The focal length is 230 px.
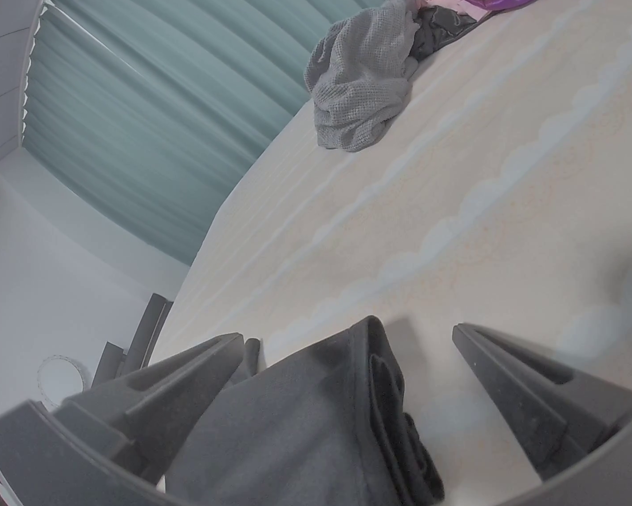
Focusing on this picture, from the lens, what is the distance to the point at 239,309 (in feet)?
0.91

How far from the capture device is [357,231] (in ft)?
0.54

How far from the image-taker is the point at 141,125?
4.349 ft

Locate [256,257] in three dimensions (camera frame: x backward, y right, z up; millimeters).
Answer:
(-316, -82, -7)

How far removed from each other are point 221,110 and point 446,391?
5.573 ft

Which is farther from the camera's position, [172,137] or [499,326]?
[172,137]

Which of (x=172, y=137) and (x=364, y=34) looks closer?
(x=364, y=34)

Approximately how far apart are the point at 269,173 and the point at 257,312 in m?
0.49

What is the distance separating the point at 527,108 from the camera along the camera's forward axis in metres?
0.08

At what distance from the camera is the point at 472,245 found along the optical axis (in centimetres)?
8.9

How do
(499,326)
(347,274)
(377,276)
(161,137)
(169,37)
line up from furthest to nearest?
1. (161,137)
2. (169,37)
3. (347,274)
4. (377,276)
5. (499,326)

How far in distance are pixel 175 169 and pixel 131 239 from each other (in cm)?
110.9

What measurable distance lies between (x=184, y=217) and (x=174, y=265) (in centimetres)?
69.7

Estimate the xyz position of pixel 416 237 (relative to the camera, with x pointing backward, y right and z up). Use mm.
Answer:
(-117, 54, 7)

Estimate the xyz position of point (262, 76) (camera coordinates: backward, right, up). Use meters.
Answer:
(-1.135, -0.353, 1.044)

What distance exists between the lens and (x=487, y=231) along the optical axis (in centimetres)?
8.5

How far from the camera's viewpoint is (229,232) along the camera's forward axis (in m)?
0.63

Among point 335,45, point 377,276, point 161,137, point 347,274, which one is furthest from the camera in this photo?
point 161,137

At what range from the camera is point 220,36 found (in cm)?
94.5

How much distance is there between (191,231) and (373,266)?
7.602 feet

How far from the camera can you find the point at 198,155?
4.991 feet

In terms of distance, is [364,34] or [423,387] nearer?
[423,387]

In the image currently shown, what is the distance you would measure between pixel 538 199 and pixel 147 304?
287.2 centimetres
